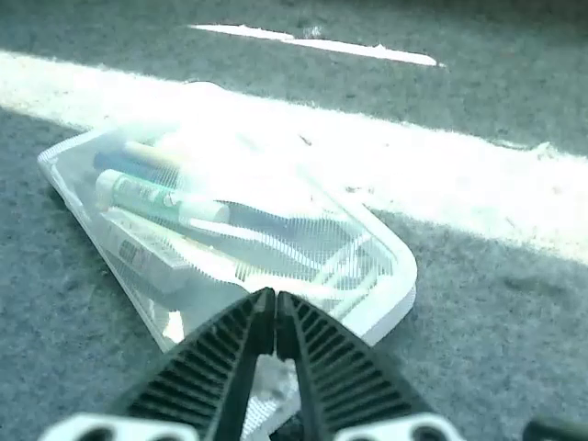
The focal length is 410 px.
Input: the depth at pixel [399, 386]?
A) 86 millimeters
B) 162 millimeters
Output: A
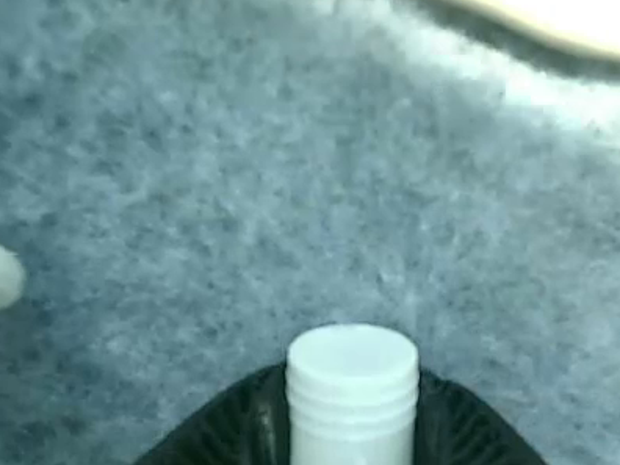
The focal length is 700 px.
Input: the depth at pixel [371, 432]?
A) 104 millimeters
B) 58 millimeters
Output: A
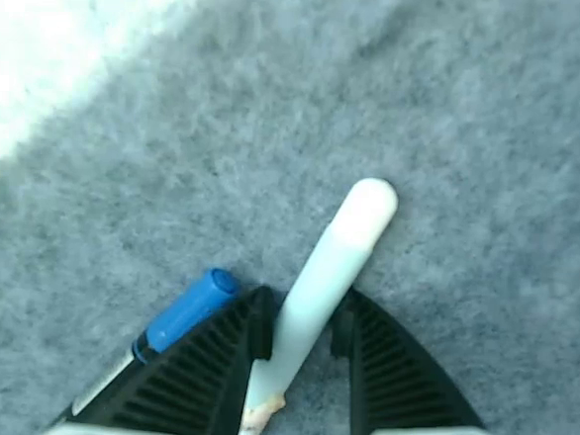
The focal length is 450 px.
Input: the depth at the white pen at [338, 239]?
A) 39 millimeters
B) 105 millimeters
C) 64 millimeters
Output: B
